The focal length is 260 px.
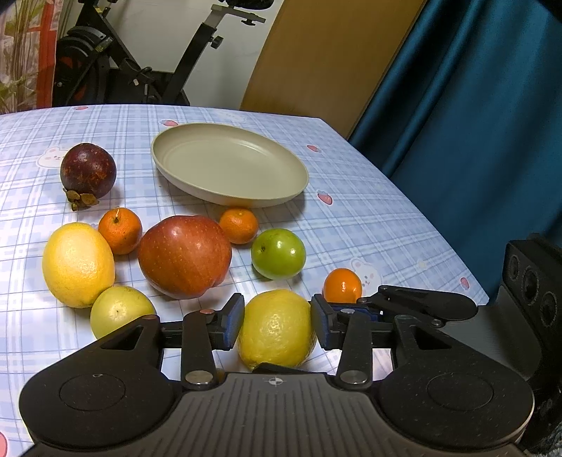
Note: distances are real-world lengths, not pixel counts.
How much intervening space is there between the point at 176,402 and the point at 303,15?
703mm

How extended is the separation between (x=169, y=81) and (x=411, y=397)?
3.717 ft

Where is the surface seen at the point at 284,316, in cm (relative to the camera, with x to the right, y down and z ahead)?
(0.5, 4.5, 14.3)

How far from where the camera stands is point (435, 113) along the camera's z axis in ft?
1.520

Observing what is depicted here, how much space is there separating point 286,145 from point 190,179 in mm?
225

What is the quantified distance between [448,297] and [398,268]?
15.9 cm

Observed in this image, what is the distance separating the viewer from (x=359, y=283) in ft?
0.760

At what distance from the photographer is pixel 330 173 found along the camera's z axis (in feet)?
1.424

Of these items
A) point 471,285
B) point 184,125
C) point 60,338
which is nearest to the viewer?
point 60,338

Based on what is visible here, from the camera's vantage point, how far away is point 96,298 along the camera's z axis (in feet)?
0.445

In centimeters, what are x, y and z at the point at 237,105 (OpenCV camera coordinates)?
(-19.2, -66.5, 120.8)

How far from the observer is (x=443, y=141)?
0.458 meters

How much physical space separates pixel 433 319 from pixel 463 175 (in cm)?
44.3

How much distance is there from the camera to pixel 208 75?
1.073 meters

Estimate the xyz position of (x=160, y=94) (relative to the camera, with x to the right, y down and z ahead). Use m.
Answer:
(-0.473, -0.590, 0.893)

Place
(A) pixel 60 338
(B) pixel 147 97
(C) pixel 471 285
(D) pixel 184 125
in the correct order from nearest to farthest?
(A) pixel 60 338 → (D) pixel 184 125 → (C) pixel 471 285 → (B) pixel 147 97

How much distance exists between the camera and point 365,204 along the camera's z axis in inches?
15.94

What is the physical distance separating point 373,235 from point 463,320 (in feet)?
0.723

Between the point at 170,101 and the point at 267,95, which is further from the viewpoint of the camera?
the point at 170,101

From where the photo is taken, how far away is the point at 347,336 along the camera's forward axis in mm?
87

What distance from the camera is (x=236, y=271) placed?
233mm

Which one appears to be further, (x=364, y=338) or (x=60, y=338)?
(x=60, y=338)

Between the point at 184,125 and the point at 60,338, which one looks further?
the point at 184,125
